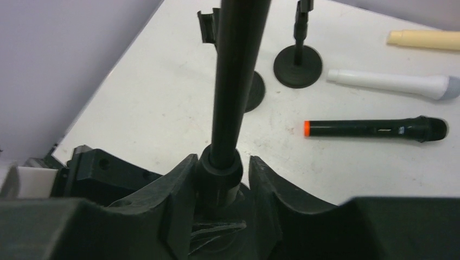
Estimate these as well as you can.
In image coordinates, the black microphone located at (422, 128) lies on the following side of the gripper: right.
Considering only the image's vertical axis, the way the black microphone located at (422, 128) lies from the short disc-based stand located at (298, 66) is down.
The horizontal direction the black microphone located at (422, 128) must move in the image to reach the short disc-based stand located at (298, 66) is left.
